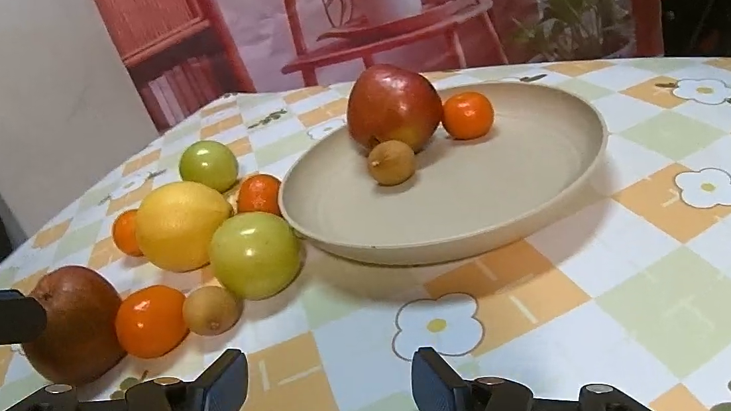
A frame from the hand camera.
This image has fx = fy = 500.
Which one is more in the foreground, the lemon at (179, 219) or the green fruit at (256, 255)? The green fruit is closer to the camera.
The green fruit at (256, 255) — how wide is it in reality? The green fruit at (256, 255): about 4.8 centimetres.
how far apart the plate at (474, 199) and the apple at (392, 103) Around 8.2 centimetres, point to point.
how wide the apple at (392, 103) is? Just about 6.3 centimetres.
